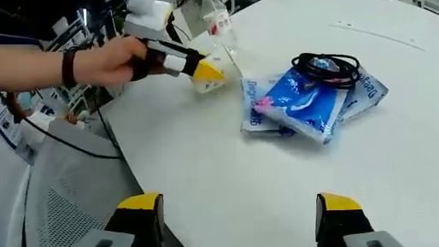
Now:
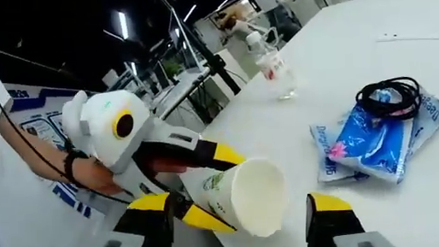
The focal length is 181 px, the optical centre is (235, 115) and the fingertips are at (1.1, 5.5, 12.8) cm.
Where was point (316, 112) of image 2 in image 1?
[251, 71]
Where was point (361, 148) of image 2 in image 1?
[288, 103]
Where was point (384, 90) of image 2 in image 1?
[323, 59]
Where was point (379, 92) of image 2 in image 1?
[317, 60]
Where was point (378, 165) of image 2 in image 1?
[305, 122]
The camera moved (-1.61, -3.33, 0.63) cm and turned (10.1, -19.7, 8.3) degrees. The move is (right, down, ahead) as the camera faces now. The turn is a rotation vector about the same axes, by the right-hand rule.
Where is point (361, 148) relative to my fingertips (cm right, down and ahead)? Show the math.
Match in image 1: (288, 103)
Lens distortion: too large to triangulate
Depth ≈ 18.2 cm
Right of the camera ≈ 15.7 cm
Down from the camera ≈ 4.1 cm
From the fingertips = (right, down, depth) - fingertips = (15.7, 4.1, 18.2) - (1.1, 5.5, 12.8) = (14.6, -1.4, 5.4) cm
Would the fingertips close on that exact spot? no
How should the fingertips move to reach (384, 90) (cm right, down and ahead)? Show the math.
Match in image 1: (323, 59)
Lens distortion: too large to triangulate
Depth ≈ 19.4 cm
Right of the camera ≈ 21.7 cm
Down from the camera ≈ -3.7 cm
From the fingertips = (right, down, depth) - fingertips = (21.7, -3.7, 19.4) - (1.1, 5.5, 12.8) = (20.6, -9.2, 6.6) cm
Would the fingertips close on that exact spot? no
